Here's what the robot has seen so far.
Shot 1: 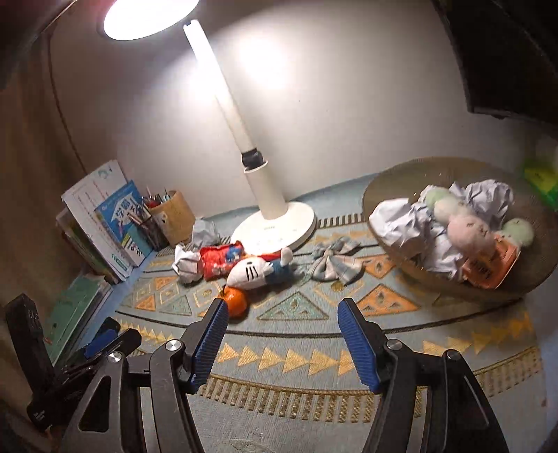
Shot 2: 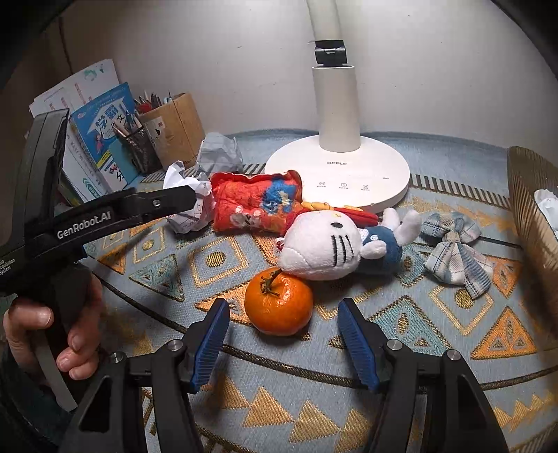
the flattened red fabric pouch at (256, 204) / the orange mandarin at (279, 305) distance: 9.1 cm
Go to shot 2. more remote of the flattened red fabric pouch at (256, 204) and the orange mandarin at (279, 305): the flattened red fabric pouch
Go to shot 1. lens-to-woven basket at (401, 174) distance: 27.1 cm
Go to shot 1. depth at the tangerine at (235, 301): 24.6 cm
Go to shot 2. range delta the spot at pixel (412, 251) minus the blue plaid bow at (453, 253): 2.4 cm
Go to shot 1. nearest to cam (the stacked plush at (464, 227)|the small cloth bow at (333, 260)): the stacked plush
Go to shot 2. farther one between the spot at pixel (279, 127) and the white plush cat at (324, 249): the spot at pixel (279, 127)
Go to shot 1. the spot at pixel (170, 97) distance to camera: 33.5 cm
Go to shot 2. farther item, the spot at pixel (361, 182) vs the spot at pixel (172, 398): the spot at pixel (361, 182)
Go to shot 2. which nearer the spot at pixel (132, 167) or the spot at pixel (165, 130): the spot at pixel (165, 130)
